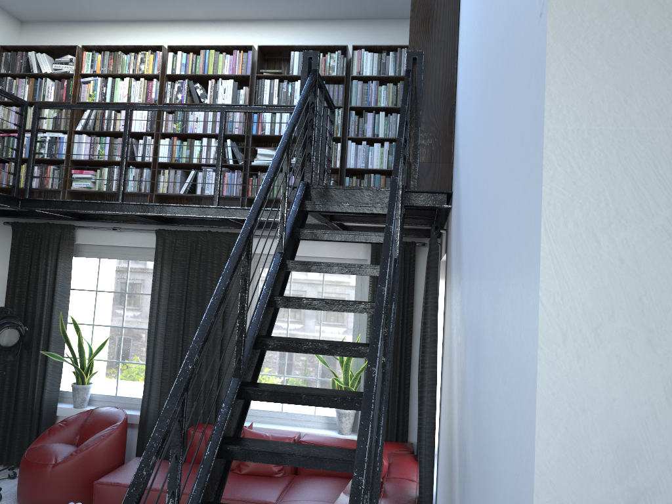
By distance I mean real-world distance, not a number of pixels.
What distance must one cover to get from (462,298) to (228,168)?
3.75 meters

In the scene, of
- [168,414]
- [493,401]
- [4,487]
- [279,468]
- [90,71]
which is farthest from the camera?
[90,71]

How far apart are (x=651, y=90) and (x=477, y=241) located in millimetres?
915

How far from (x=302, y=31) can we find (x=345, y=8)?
1.72 feet

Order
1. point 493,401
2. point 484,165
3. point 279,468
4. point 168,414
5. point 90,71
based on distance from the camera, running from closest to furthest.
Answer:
1. point 493,401
2. point 484,165
3. point 168,414
4. point 279,468
5. point 90,71

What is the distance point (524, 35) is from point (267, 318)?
1954 mm

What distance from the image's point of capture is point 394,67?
528cm

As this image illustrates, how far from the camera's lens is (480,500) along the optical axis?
50.6 inches

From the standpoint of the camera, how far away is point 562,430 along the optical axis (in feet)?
2.38

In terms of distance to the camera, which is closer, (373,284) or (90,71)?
(373,284)

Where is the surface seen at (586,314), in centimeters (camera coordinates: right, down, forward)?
(32, 11, 73)

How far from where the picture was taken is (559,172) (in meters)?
0.76

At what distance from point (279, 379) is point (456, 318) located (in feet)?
11.4

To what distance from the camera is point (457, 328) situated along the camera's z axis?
2.31m

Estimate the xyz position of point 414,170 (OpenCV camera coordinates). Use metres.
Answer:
(0.45, -0.33, 3.35)

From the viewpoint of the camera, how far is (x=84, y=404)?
222 inches

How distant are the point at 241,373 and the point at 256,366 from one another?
259mm

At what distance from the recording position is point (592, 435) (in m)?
0.72

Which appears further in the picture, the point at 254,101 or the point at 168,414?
the point at 254,101

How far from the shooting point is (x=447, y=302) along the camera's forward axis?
3.26 m

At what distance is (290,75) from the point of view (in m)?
5.40

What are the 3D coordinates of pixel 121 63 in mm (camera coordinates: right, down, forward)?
(-2102, -1611, 5687)

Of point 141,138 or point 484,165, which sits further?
point 141,138
